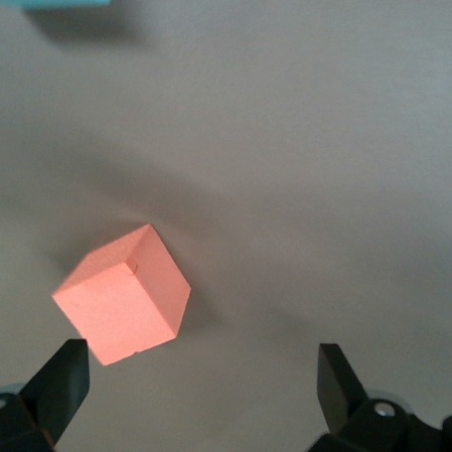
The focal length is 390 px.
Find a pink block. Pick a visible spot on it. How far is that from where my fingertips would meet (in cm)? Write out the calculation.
Where the fingertips would meet: pixel (204, 362), depth ≈ 16.4 cm
Pink block: pixel (123, 298), depth ≈ 24.5 cm
Ahead = object depth - fingertip depth = 24.5 - 16.4 = 8.1 cm
Right of the fingertips ≈ -5.6 cm
Down from the fingertips ≈ -1.0 cm
Total distance = √(ahead² + right² + down²) = √(8.1² + (-5.6)² + (-1.0)²) = 9.9 cm
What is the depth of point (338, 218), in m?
0.275
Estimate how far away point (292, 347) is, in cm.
31.9
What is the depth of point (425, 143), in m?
0.251
